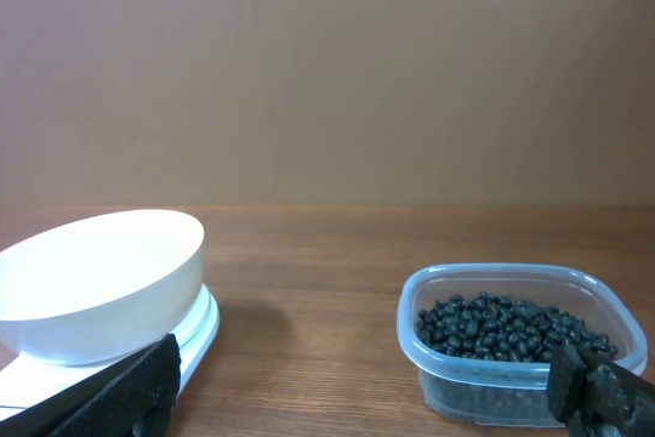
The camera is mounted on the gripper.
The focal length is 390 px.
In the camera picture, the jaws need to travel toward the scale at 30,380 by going down.
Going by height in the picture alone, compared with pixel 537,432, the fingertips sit higher.
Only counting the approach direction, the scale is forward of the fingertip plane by 150 millimetres.
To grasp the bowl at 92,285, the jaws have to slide left.
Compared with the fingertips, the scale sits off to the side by 265 millimetres left.
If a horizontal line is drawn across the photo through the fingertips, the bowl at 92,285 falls above it.
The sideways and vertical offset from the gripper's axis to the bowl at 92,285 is 267 millimetres left and 142 millimetres down.
